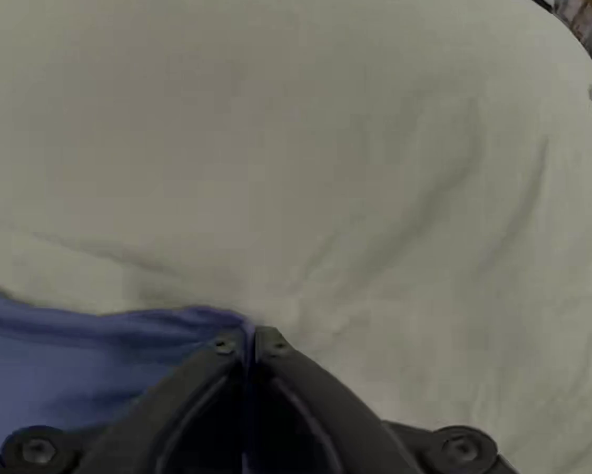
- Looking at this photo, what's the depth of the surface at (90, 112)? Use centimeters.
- 13.8 cm.
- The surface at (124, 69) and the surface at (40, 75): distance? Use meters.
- 0.076 m.
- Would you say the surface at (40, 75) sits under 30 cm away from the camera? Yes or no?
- Yes.
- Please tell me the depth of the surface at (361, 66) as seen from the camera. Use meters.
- 0.182 m.
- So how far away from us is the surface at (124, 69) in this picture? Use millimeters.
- 152 mm.
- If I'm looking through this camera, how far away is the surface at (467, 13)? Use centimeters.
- 26.4 cm.
